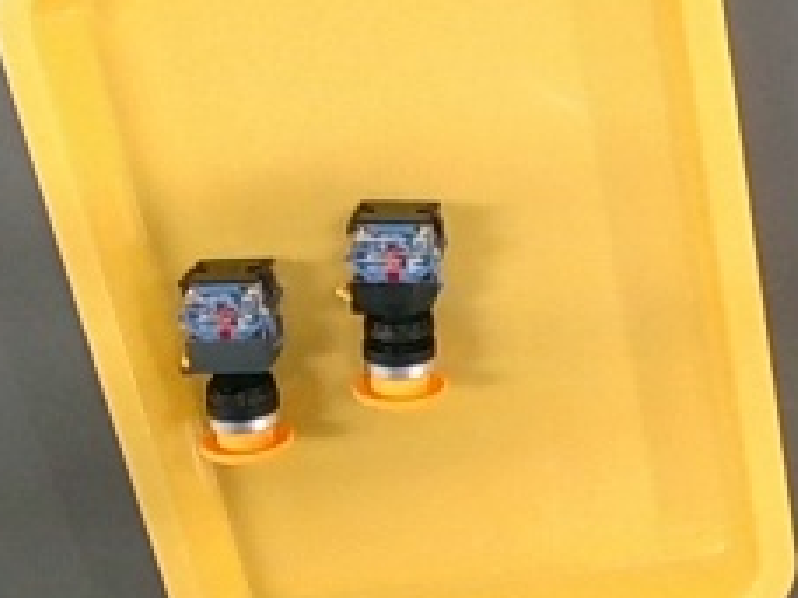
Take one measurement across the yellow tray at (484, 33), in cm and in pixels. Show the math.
True size ≈ 26.0 cm
Opposite edges: (88, 336), (746, 216)
Size in the image = √((746 − 88)² + (336 − 216)²) = 669 px
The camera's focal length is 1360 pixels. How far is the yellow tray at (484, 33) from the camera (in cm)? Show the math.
Depth = focal length × true size ÷ size in the image = 1360 × 26.0 ÷ 669 = 52.9 cm
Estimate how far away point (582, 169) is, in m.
0.533
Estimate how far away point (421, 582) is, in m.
0.604
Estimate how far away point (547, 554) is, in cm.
59.6
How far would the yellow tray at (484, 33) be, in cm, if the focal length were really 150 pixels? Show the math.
Depth = focal length × true size ÷ size in the image = 150 × 26.0 ÷ 669 = 5.8 cm
